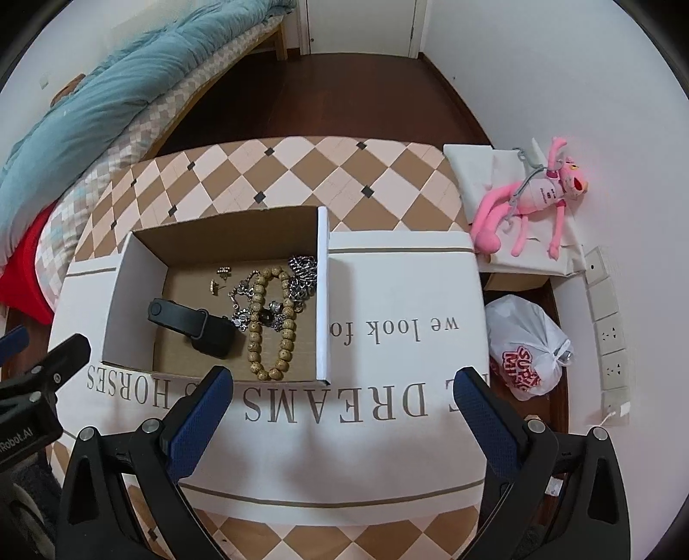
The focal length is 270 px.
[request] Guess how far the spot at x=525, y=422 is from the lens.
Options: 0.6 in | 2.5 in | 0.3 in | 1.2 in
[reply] 2.5 in
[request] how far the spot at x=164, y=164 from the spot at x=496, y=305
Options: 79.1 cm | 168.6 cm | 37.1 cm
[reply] 79.1 cm
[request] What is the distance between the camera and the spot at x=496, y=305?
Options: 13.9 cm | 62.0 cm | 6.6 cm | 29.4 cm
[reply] 62.0 cm
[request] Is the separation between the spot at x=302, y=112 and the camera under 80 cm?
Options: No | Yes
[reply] No
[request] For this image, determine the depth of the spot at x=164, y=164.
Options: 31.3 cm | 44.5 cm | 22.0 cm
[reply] 31.3 cm
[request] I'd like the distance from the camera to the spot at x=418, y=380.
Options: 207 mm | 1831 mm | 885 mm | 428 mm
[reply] 207 mm
